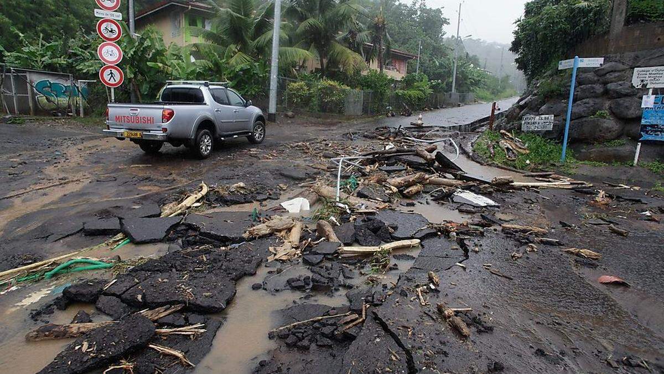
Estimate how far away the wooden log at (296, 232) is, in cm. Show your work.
Endpoints: (298, 221), (292, 246)
Physical span ≈ 38.0 cm
Apparent span = √((298 − 292)² + (246 − 221)²) = 26 px
Focal length ≈ 380 px
Distance from the camera = focal length × physical span ÷ apparent span = 380 × 38.0 ÷ 26 = 555.4 cm
